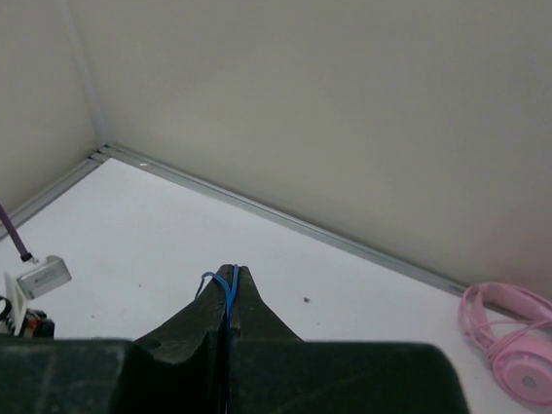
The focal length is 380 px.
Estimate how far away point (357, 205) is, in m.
0.73
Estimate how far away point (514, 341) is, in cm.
55.7
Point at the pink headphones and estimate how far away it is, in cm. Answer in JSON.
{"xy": [510, 337], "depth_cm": 56.5}
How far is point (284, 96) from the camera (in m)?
0.66
